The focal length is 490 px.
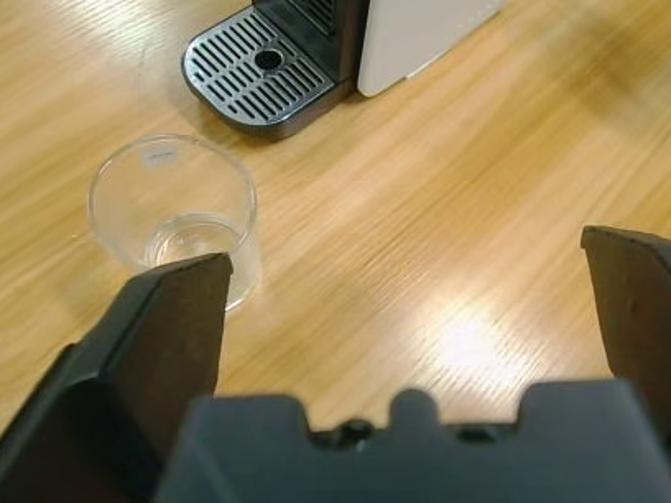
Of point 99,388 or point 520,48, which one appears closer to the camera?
point 99,388

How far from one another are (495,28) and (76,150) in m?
0.332

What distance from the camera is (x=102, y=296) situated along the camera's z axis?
0.978 ft

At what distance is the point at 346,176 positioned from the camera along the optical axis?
0.345 m

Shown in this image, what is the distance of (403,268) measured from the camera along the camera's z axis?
1.056 ft

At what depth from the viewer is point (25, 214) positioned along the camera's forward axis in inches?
12.38

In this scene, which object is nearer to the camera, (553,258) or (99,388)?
(99,388)

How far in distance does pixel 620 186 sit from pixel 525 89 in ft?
0.360

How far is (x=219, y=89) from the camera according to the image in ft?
1.093

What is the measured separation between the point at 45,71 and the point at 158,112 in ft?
0.253

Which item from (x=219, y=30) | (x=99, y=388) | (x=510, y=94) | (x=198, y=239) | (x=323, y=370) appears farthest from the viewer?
(x=510, y=94)

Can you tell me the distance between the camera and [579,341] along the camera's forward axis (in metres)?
0.313

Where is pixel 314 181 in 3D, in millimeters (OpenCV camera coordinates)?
(-13, -47, 341)

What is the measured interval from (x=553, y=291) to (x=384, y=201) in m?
0.135

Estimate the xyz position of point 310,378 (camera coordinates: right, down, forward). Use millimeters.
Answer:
(-15, 76, 289)

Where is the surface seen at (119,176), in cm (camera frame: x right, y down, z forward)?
(-10.2, -3.5, 25.2)

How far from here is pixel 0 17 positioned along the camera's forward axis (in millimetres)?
371

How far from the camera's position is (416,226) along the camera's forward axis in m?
0.335

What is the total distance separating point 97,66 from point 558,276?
34.6 centimetres

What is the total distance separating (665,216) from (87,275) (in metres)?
0.407

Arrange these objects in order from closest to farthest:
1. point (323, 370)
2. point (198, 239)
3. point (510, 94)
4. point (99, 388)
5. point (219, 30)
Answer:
point (99, 388)
point (323, 370)
point (198, 239)
point (219, 30)
point (510, 94)

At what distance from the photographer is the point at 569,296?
1.067 ft

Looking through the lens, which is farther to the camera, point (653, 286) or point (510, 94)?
point (510, 94)
